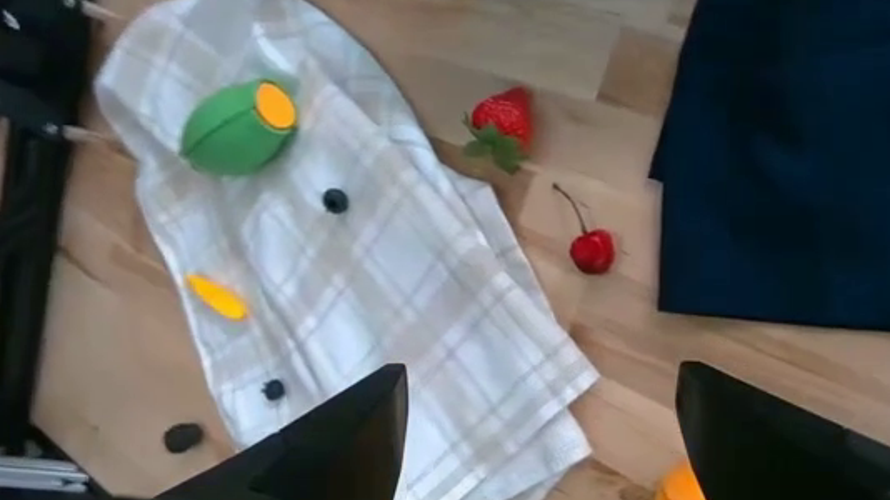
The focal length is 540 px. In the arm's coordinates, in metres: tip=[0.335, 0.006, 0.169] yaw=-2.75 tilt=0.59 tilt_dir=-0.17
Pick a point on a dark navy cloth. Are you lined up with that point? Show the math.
Dark navy cloth: pixel (837, 160)
Where the gripper would land: (698, 313)
Offset right in the image ≈ 0.055 m
Offset up in the image ≈ 0.068 m
Image right, in the arm's axes = (cos(yaw), sin(yaw)) = (cos(-2.75), sin(-2.75)) = (-0.924, -0.382)
Image up, in the arm's axes = (-sin(yaw), cos(yaw)) = (0.382, -0.924)
Move = offset right * image right + offset up * image up = 0.055 * (-0.924, -0.382) + 0.068 * (0.382, -0.924) = (-0.025, -0.084) m
Goal = tip + move = (0.335, 0.006) + (-0.025, -0.084) = (0.310, -0.078) m
Distance to move = sqrt((-0.025)^2 + (-0.084)^2) = 0.088 m
Lined up (within 0.02 m)? 0.088 >= 0.02, so no
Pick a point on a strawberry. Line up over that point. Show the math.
Strawberry: pixel (499, 125)
Where the gripper would land: (698, 313)
Offset right in the image ≈ -0.091 m
Offset up in the image ≈ 0.093 m
Image right, in the arm's axes = (cos(yaw), sin(yaw)) = (cos(-2.75), sin(-2.75)) = (-0.924, -0.382)
Image up, in the arm's axes = (-sin(yaw), cos(yaw)) = (0.382, -0.924)
Move = offset right * image right + offset up * image up = -0.091 * (-0.924, -0.382) + 0.093 * (0.382, -0.924) = (0.120, -0.051) m
Goal = tip + move = (0.335, 0.006) + (0.120, -0.051) = (0.455, -0.045) m
Distance to move = sqrt(0.120^2 + (-0.051)^2) = 0.130 m
Lined up before moving (within 0.02 m)? 0.130 >= 0.02, so no
